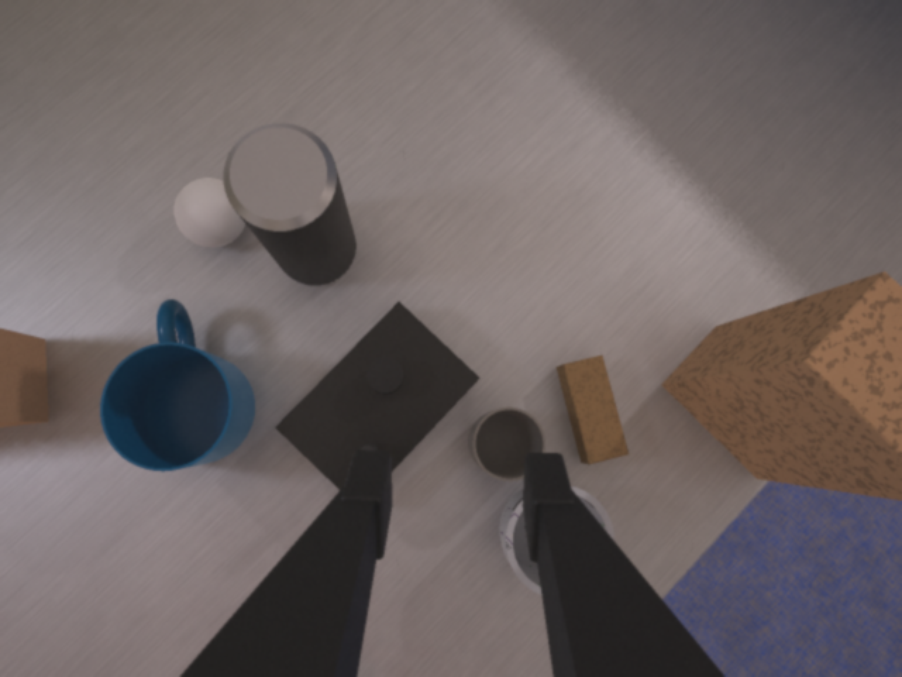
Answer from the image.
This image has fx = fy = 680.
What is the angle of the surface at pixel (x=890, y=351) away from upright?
approx. 90 degrees

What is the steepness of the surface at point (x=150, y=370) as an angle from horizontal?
approx. 89 degrees

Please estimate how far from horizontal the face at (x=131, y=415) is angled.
approx. 89 degrees

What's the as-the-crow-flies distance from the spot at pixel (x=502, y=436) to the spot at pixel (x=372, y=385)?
approx. 4 in

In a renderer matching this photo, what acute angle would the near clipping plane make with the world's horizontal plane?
approx. 8 degrees

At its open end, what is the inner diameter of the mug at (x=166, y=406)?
approx. 3 in

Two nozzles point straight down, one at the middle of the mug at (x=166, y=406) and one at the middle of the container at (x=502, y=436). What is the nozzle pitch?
approx. 8 in

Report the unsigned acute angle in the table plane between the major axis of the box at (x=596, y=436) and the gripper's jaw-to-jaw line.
approx. 76 degrees

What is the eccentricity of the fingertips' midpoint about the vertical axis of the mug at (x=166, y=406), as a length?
approx. 6 in

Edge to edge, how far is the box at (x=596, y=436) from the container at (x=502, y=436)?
approx. 1 in

